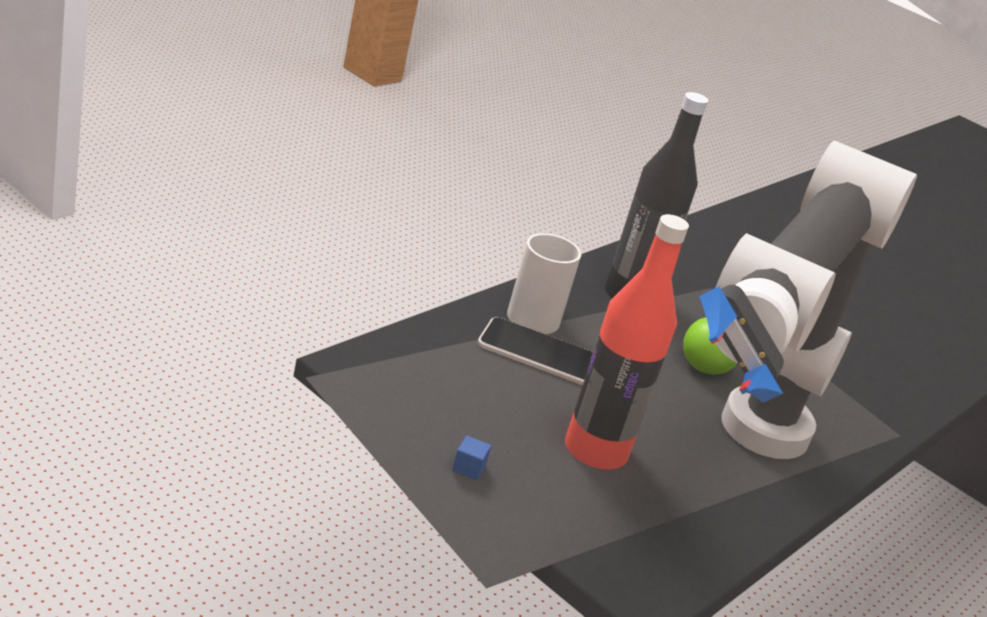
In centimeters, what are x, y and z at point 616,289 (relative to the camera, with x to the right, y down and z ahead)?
(16.9, -2.6, 178.9)

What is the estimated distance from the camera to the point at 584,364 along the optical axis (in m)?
1.627

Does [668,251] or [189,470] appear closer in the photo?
[668,251]

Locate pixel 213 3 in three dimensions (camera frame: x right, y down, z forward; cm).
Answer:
(-86.4, -94.3, 403.1)

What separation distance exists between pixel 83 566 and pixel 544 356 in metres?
0.850

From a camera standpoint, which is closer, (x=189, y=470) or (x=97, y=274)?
(x=189, y=470)

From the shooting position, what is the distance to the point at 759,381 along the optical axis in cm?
109.8

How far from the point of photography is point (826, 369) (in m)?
1.491

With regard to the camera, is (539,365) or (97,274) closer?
(539,365)

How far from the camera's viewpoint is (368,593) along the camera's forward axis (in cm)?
207.9

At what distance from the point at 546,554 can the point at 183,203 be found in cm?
187.7

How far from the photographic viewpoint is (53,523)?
6.730 ft

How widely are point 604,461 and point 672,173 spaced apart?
429mm

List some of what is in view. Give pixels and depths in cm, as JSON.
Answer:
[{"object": "phone", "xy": [536, 349], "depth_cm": 163.0}]

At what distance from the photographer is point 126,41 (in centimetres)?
364.6

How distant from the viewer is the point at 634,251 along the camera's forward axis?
1751 millimetres

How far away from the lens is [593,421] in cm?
144.3

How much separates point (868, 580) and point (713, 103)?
7.320 feet
